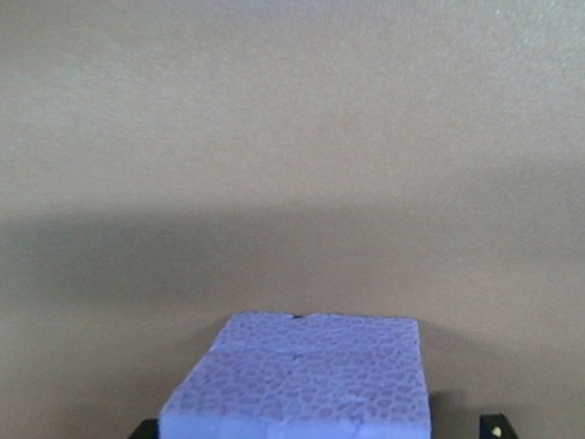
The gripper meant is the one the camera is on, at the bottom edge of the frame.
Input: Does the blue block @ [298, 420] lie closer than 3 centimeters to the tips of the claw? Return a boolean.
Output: false
